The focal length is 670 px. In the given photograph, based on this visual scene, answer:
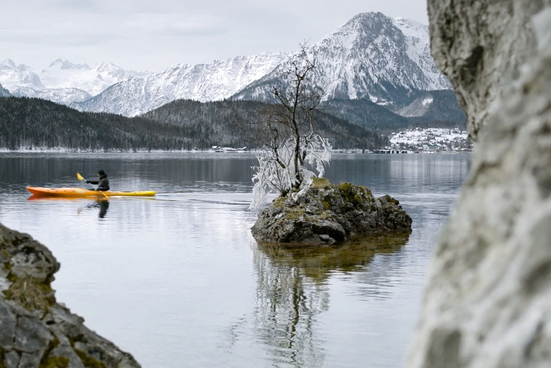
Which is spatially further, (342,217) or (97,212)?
(97,212)

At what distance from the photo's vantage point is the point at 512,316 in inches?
71.6

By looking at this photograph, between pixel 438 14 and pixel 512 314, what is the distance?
3.01m

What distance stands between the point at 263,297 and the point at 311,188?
11529 millimetres

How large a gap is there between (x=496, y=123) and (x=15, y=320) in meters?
5.17

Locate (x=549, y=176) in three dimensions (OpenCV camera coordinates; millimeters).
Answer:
(750, -20, 1829)

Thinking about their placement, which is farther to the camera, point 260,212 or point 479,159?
point 260,212

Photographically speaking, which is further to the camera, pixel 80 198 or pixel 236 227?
pixel 80 198

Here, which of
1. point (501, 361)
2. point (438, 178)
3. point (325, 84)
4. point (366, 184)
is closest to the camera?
point (501, 361)

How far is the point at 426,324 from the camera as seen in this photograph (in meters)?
2.13

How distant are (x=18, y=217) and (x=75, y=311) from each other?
65.0 feet

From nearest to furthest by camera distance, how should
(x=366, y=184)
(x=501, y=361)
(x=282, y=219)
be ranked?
(x=501, y=361) < (x=282, y=219) < (x=366, y=184)

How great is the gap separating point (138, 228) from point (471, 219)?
2788 cm

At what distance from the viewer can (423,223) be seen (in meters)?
32.0

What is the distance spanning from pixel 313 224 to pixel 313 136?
7347mm

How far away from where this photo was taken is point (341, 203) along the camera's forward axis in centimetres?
2794

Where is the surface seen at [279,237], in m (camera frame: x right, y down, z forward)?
(0.17, 2.01, 25.05)

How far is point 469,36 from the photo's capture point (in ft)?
13.8

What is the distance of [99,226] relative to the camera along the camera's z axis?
29.8 meters

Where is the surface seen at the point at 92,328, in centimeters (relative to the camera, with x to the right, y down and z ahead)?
(-358, 282, 1307)

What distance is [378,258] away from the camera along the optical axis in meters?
22.1

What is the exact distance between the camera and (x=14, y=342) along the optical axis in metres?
5.94

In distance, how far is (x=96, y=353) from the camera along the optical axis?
6613 millimetres
